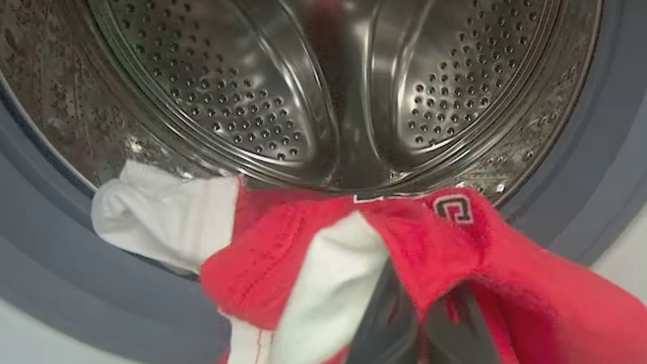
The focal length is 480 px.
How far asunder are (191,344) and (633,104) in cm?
22.3

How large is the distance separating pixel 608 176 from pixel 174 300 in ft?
0.690

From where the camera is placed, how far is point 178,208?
273 mm

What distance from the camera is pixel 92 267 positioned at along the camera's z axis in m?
0.245

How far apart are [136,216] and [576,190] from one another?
21.8 cm

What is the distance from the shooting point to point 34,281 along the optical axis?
22.5 cm

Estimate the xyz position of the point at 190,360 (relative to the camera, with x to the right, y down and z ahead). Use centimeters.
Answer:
(-6.2, 8.5, 24.4)

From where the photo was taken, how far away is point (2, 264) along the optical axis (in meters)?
0.220

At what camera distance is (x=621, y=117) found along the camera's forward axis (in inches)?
6.76

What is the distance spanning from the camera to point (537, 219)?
0.699 ft

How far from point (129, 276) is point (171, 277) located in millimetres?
20

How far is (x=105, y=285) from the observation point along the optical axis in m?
0.242

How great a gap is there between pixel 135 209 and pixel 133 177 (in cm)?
2.4

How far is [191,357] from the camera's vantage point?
0.799ft

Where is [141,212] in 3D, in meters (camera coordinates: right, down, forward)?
(-0.091, 0.016, 0.267)

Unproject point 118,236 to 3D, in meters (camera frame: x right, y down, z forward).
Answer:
(-0.101, 0.028, 0.266)

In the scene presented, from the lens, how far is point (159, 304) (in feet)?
0.815
